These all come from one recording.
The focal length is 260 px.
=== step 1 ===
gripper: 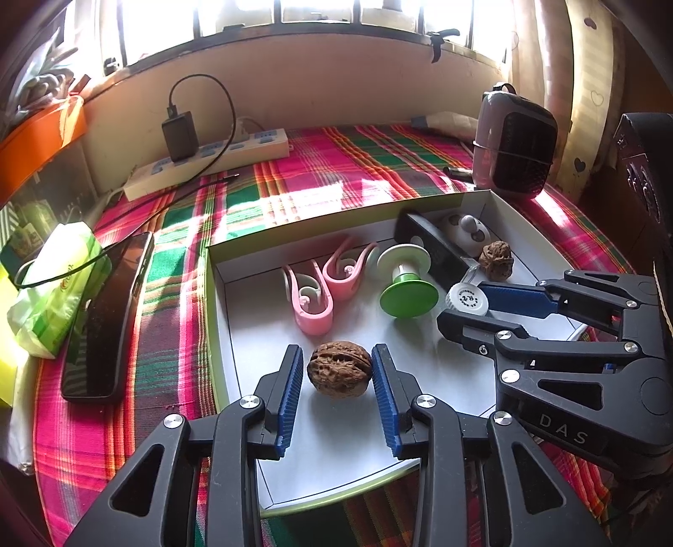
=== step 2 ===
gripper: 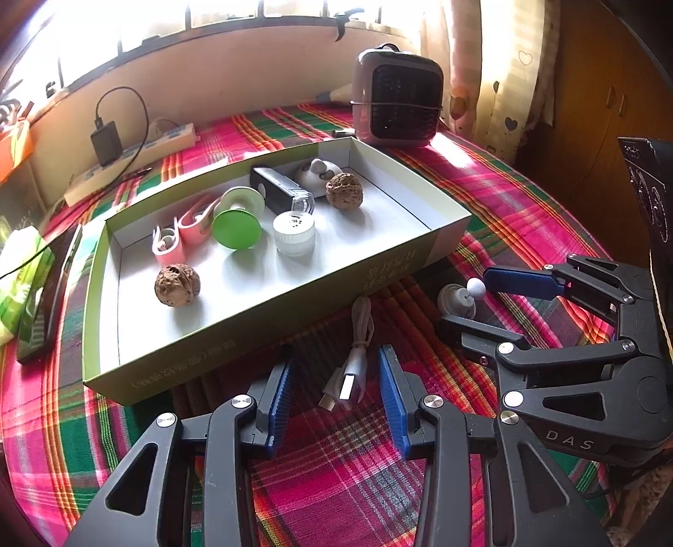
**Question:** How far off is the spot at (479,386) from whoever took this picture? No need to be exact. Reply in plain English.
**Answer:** I'd estimate 12 cm.

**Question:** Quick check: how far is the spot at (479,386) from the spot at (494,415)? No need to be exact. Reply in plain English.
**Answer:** ~2 cm

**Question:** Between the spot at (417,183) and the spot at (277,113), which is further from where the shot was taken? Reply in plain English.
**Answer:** That would be the spot at (277,113).

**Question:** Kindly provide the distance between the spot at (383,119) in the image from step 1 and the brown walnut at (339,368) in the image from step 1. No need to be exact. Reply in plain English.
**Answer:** Somewhere around 50 cm.

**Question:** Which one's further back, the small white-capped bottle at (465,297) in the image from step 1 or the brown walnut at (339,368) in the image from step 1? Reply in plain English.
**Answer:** The more distant is the small white-capped bottle.

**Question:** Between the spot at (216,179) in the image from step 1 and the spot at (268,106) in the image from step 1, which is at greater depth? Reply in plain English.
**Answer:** The spot at (268,106) in the image from step 1 is farther.

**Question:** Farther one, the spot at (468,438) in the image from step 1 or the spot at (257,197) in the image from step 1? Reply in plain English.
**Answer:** The spot at (257,197) in the image from step 1 is further away.

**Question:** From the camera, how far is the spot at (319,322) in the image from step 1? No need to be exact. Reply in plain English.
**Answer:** About 14 cm from the camera.

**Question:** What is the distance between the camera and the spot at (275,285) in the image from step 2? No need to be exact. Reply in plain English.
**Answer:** Roughly 15 cm from the viewpoint.

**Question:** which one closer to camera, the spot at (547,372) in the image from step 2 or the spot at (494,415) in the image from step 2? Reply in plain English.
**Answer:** That's the spot at (547,372) in the image from step 2.

